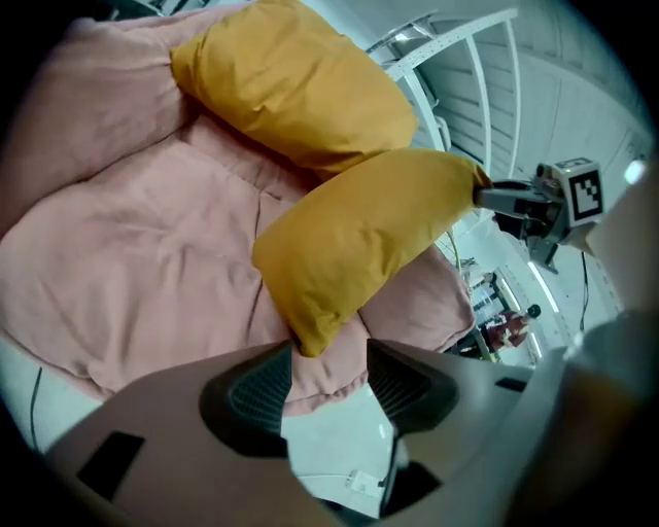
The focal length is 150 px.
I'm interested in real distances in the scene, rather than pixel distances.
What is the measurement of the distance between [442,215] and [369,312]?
15.0cm

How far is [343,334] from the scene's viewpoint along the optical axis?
7.45 inches

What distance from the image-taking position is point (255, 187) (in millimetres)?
297

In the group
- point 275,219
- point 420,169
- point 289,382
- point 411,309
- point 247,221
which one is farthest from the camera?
point 275,219

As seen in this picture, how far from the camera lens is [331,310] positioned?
158 mm

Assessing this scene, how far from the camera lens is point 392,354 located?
2.65 inches

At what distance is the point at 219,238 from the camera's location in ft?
0.61

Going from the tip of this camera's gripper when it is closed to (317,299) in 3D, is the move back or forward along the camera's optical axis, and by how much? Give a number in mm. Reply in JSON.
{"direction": "forward", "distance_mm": 47}

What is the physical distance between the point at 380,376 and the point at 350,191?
165 millimetres

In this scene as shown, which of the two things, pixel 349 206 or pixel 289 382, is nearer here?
pixel 289 382

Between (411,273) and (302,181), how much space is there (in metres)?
0.29

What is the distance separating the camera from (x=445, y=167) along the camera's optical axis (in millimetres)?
137

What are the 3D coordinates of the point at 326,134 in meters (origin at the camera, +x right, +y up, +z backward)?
(-0.006, 0.199, -0.198)

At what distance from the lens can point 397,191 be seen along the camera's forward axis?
0.15 meters

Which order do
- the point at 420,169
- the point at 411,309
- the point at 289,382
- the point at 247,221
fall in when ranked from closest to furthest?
the point at 289,382, the point at 420,169, the point at 411,309, the point at 247,221

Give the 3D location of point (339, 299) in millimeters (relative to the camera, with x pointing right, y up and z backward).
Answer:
(9, -36, -154)

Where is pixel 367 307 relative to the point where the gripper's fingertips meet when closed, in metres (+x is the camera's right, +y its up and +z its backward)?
(0.042, -0.007, -0.097)

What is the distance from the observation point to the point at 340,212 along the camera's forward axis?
0.507 feet

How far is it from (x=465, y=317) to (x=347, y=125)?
329mm

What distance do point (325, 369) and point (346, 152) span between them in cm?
31.5

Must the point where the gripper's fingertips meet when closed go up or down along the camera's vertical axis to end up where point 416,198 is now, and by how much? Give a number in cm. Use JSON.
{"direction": "up", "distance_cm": 12.2}

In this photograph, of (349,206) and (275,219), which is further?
(275,219)

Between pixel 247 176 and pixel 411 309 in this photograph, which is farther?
pixel 247 176

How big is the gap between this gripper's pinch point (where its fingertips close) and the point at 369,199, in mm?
131

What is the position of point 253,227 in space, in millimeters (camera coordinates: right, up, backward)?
(-133, 61, -248)

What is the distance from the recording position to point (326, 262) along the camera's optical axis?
0.490 ft

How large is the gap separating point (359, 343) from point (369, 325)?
0.088ft
